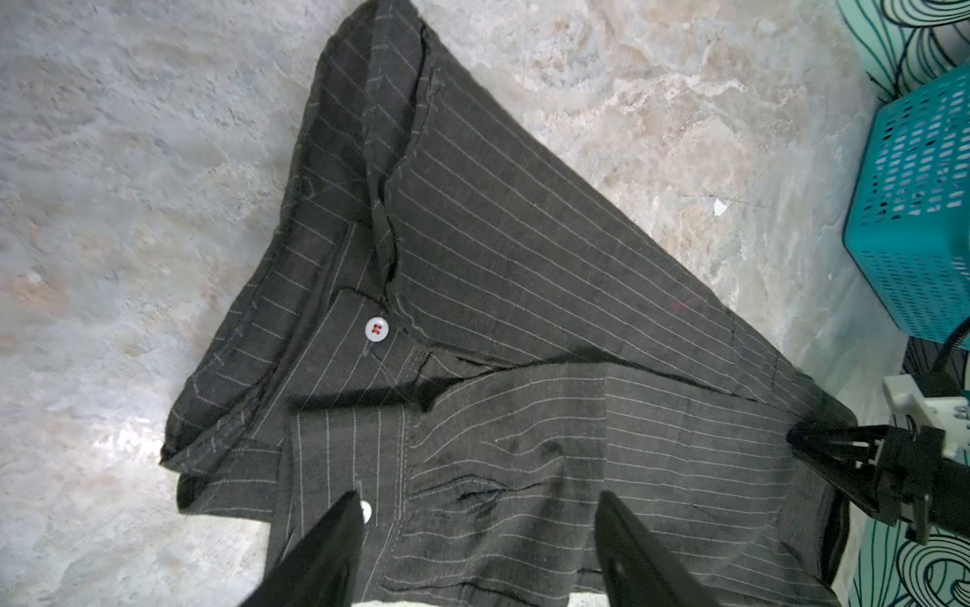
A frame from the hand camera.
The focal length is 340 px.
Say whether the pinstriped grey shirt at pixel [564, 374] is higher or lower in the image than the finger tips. higher
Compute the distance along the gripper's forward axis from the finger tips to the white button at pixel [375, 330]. 8.9 cm
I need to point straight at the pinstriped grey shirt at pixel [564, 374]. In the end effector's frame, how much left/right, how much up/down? 5.9 cm to the right; 4.8 cm down
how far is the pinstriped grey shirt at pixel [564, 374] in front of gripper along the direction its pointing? 12.2 cm
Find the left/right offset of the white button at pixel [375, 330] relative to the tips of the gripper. 5.0 cm to the left
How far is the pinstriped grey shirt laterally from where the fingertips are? 5.9 cm to the right
